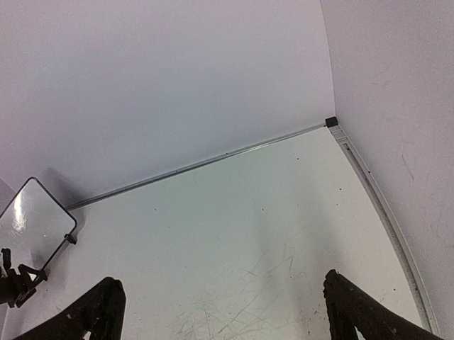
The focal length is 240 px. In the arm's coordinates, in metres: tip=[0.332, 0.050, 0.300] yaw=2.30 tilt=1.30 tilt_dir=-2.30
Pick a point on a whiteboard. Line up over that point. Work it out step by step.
Whiteboard: at (221, 249)
Where the gripper would land: below the image
Error right in the image ≈ -0.116 m
Error up in the image ≈ 0.190 m
Image right, in the arm's axes = (cos(yaw), sin(yaw)) = (cos(2.30), sin(2.30)) = (-0.666, 0.746)
Image up, in the arm's axes = (-sin(yaw), cos(yaw)) = (-0.746, -0.666)
Move = error right * image right + error up * image up = -0.116 * (-0.666, 0.746) + 0.190 * (-0.746, -0.666) = (-0.064, -0.213) m
Goal = tip + move = (0.332, 0.050) + (-0.064, -0.213) = (0.268, -0.163) m
Distance to move = sqrt((-0.064)^2 + (-0.213)^2) = 0.222 m
Lined up before moving (within 0.02 m)? 0.222 >= 0.02, so no
